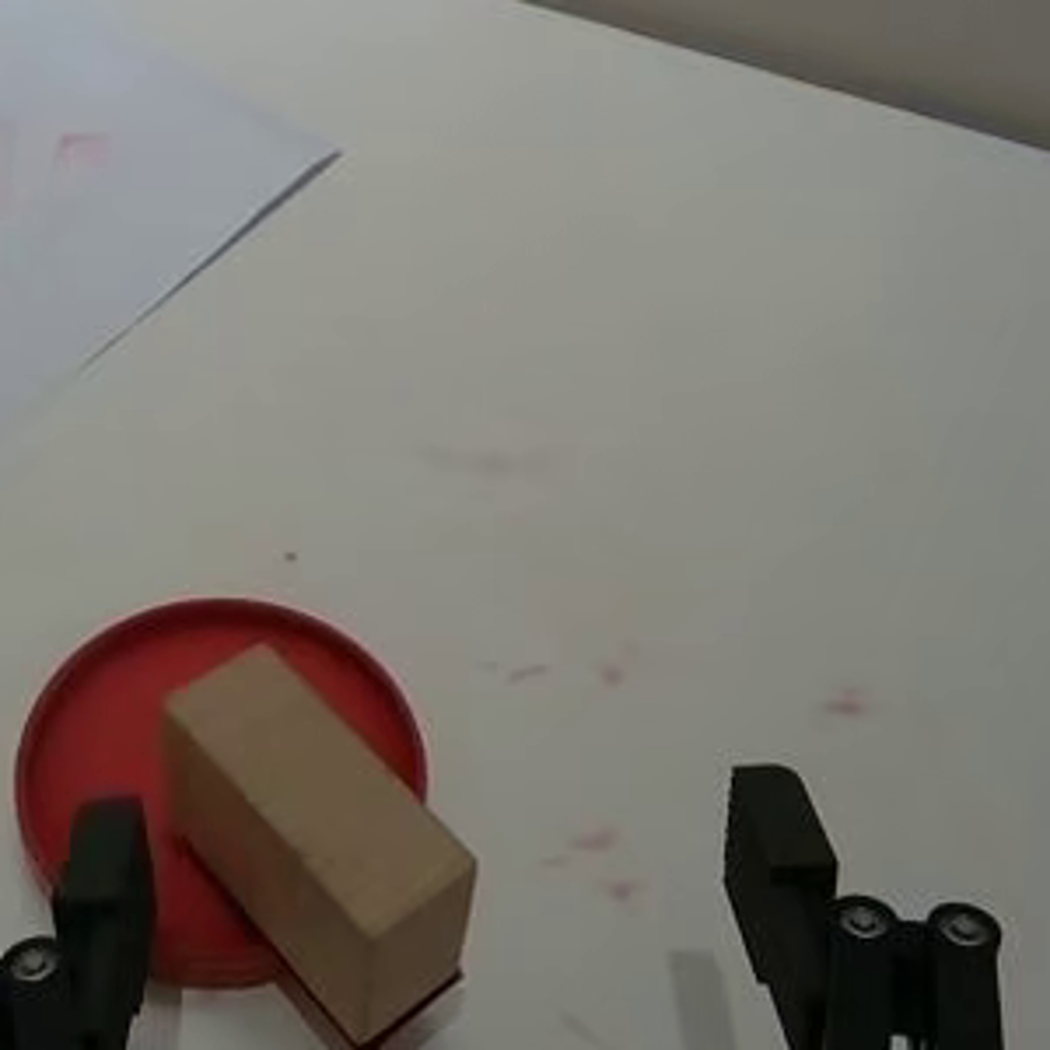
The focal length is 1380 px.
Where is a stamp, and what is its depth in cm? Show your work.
Location: (309, 848)
Opposite edges: (177, 690), (445, 986)
Size in the image = √((445 − 177)² + (986 − 690)²) = 399 px
Real size ≈ 5.7 cm
Distance = focal length × real size ÷ size in the image = 1380 × 5.7 ÷ 399 = 19.7 cm
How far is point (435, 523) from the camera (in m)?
0.275
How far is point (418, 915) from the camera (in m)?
0.178
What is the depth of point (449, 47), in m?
0.387
